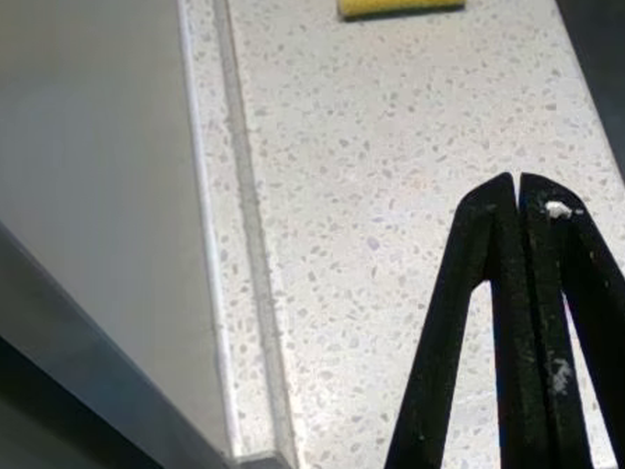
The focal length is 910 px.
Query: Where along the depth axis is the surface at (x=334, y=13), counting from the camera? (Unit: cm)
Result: 44.3
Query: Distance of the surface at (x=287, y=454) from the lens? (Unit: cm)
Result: 32.9
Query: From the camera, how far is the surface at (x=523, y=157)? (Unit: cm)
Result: 39.0
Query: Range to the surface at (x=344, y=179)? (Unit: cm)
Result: 39.9
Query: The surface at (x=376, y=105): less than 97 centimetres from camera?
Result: Yes.
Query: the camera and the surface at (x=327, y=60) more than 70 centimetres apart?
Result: No.
